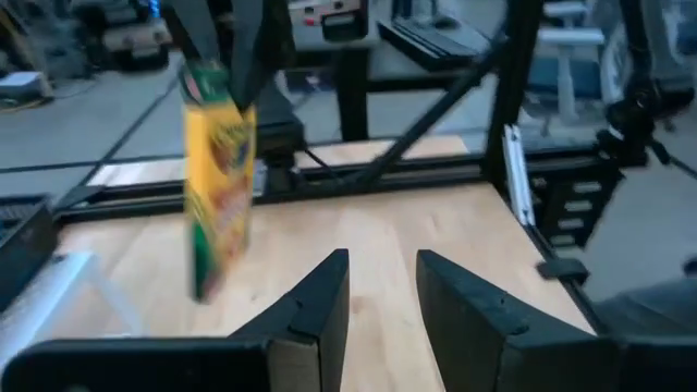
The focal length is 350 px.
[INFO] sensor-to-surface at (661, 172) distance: 1.848m
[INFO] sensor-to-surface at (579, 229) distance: 0.659m
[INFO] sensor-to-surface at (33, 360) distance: 0.035m
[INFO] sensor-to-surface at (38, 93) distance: 3.292m
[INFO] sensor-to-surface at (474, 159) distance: 0.619m
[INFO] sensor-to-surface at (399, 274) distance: 0.456m
